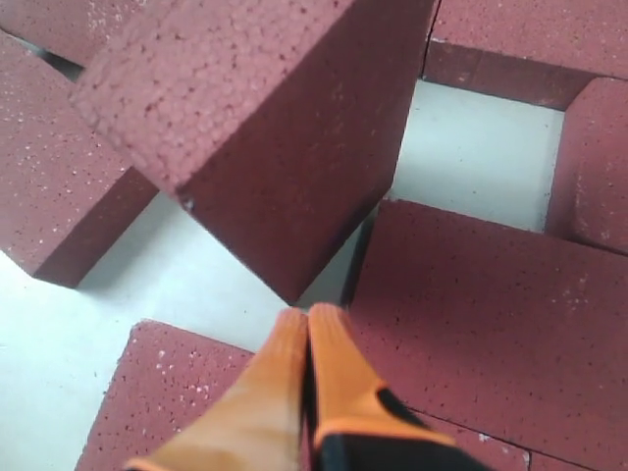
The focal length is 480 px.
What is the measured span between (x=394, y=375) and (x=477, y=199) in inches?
5.75

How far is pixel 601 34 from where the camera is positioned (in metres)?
0.332

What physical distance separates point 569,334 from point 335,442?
0.257 metres

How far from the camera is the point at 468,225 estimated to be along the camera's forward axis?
30.0 centimetres

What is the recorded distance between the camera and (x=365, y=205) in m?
0.324

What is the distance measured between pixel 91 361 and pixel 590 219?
1.125ft

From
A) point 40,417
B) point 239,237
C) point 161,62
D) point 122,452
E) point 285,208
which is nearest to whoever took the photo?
point 161,62

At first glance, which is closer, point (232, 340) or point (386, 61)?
point (386, 61)

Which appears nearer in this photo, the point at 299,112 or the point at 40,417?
the point at 299,112

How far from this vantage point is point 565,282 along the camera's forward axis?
0.284 meters

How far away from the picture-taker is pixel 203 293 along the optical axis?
35.5 centimetres

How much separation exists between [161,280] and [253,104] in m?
0.271

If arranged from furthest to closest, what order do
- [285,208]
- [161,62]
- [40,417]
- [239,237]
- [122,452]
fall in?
[40,417], [122,452], [285,208], [239,237], [161,62]

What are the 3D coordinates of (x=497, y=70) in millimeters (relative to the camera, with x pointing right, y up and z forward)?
(133, 103, 349)

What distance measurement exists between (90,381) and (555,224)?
0.333 meters

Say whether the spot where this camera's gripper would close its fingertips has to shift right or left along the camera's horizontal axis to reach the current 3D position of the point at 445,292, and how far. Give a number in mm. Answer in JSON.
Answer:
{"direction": "right", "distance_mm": 80}

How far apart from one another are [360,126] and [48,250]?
0.236 meters

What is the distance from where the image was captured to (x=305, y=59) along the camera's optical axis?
124mm

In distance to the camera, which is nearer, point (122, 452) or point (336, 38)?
point (336, 38)

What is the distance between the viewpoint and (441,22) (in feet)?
1.139

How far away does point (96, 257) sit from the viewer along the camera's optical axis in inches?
14.35

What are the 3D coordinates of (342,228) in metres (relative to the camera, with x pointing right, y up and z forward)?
(0.020, -0.009, 0.312)

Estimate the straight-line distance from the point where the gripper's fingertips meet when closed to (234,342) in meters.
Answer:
0.235

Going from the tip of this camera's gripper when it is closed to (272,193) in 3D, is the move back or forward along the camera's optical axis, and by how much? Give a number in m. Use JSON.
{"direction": "forward", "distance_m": 0.045}

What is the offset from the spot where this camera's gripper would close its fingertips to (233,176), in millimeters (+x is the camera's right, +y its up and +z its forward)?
(-21, 42, 12)

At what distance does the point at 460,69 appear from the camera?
36.0 cm

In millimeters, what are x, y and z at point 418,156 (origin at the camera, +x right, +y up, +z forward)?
(81, 44, 369)
